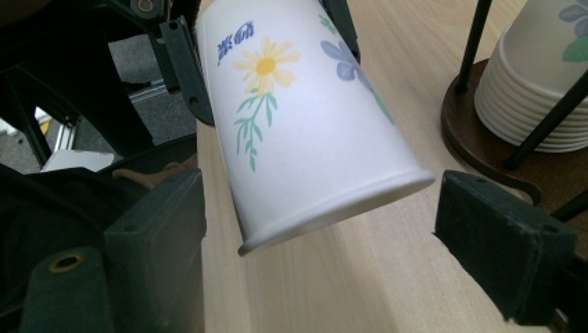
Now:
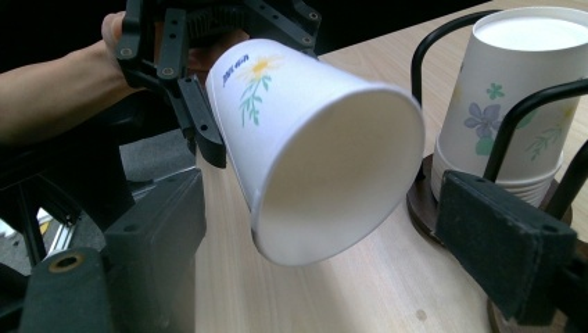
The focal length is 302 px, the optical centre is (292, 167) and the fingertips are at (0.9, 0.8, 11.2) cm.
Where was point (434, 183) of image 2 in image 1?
[481, 98]
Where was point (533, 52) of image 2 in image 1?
out of view
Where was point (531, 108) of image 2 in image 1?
out of view
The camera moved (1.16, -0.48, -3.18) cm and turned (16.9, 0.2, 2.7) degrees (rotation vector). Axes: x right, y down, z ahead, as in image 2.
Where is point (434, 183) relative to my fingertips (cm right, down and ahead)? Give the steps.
Same point in image 1: (481, 98)
Lens distortion: small
With the camera's turn undone = (481, 98) rotated by (-16.9, -0.2, -2.7) degrees = (473, 180)
Parallax in x = 473 - 434 = 39 px
Pixels from centre = 473 - 292 = 181 px
Depth = (focal length × move right - pixels from centre × move ahead) / parallax = (302 × 1.16 - 181 × (-3.18)) / 39 = (350.32 - (-575.58)) / 39 = 925.9 / 39 = 23.7 cm
Right of the camera = (x - centre x) × depth / focal length = (434 - 292) × 23.7 / 302 = 11.1 cm
Down from the camera = (y - centre y) × depth / focal length = (183 - 167) × 23.7 / 302 = 1.3 cm
Offset = (right, down, depth) - fingertips = (11.1, 1.3, 23.7) - (0.9, 0.8, 11.2) = (10.2, 0.5, 12.5) cm
If I closed now, would that point be between the fingertips? no
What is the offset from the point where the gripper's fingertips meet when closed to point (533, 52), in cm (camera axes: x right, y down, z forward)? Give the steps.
Same point in image 1: out of view, so can't triangulate
Estimated depth ≈ 13.5 cm
Right of the camera = (x - centre x) × depth / focal length = (533 - 292) × 13.5 / 302 = 10.8 cm
Down from the camera = (y - centre y) × depth / focal length = (52 - 167) × 13.5 / 302 = -5.1 cm
Offset = (right, down, depth) - fingertips = (10.8, -5.1, 13.5) - (0.9, 0.8, 11.2) = (9.9, -5.9, 2.3) cm
If I closed now, would that point be between the fingertips? no
